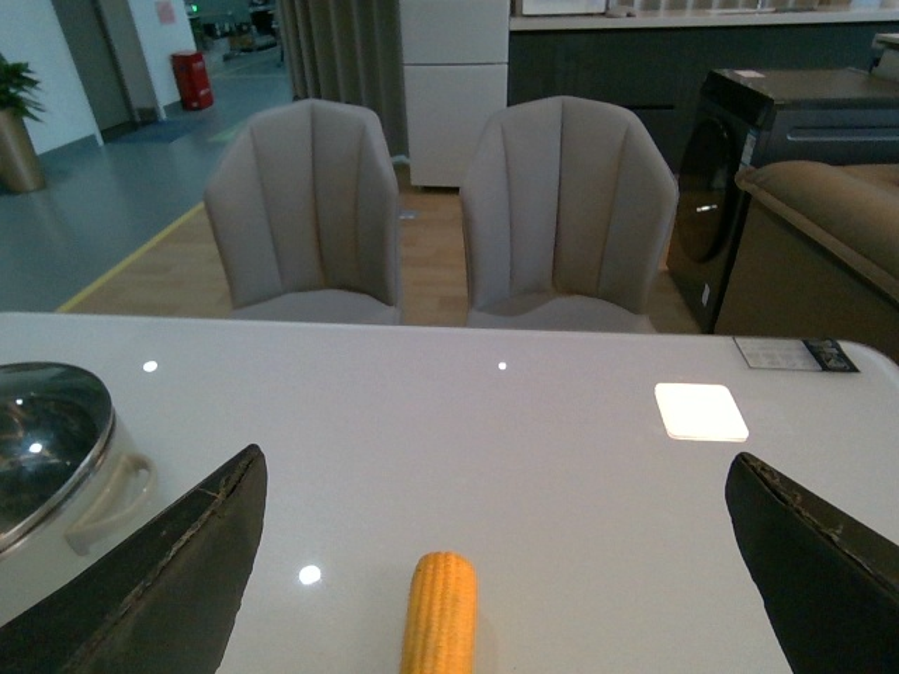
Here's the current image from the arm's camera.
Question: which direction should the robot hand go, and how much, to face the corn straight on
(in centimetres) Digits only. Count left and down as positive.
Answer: (1.6, 28.0)

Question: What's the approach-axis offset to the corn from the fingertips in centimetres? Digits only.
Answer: 14.0

